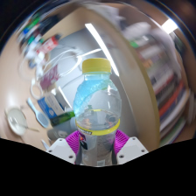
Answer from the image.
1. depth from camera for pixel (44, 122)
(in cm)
31.0 centimetres.
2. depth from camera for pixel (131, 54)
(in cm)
16.9 centimetres.
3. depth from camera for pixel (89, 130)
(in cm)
7.7 centimetres.
